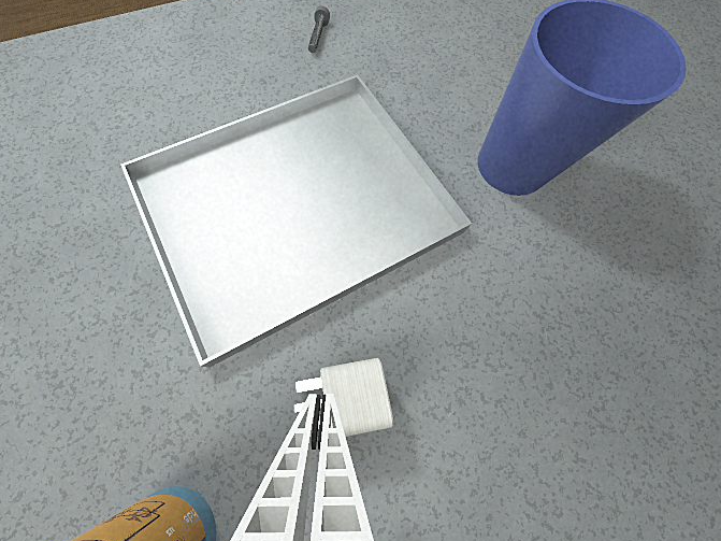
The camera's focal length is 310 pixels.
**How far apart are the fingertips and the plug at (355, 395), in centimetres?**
4.5 cm in a straight line.

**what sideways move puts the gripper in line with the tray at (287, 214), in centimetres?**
3.4 cm left, roughly.

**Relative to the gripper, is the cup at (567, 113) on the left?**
no

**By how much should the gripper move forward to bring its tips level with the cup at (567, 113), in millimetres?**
Around 86 mm to go.

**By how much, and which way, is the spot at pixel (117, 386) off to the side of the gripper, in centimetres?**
Something like 13.5 cm left.

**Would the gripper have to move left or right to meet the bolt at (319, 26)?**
Left.

